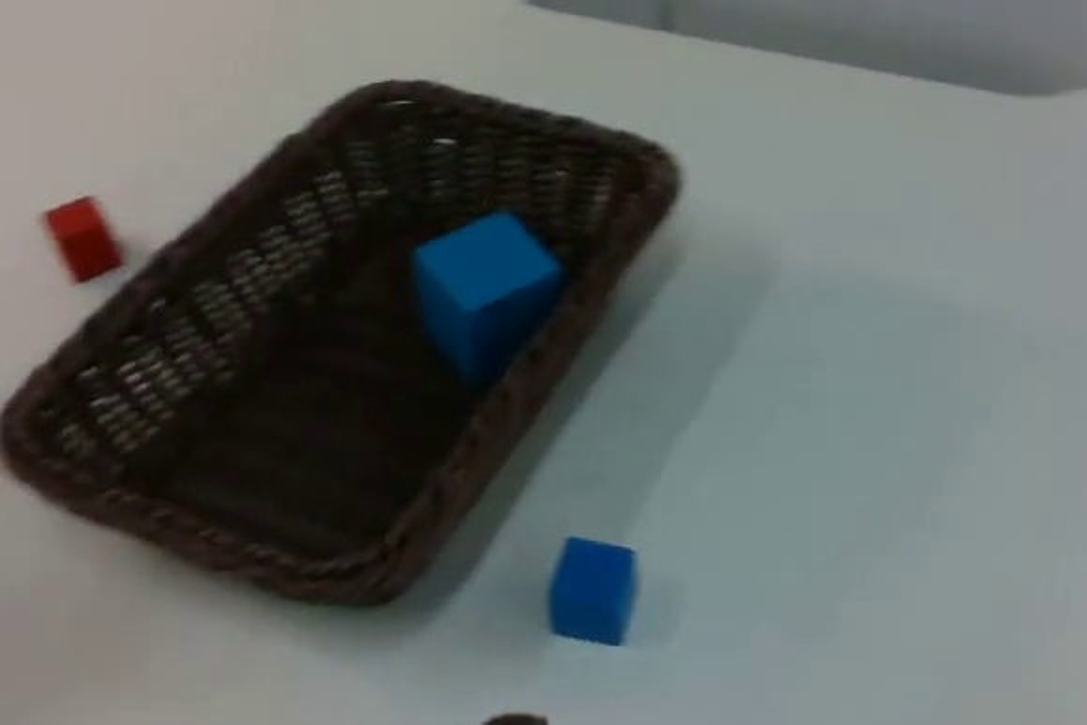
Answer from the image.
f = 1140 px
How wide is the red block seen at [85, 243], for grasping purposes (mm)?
Just about 27 millimeters.

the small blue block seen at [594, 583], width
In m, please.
0.031 meters

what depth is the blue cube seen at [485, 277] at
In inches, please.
Maybe 20.1 inches.

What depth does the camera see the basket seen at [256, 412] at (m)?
The depth is 0.536 meters.

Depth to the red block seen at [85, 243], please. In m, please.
About 0.612 meters.

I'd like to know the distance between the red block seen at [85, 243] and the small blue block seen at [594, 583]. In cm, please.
Somewhere around 36.0 centimeters.

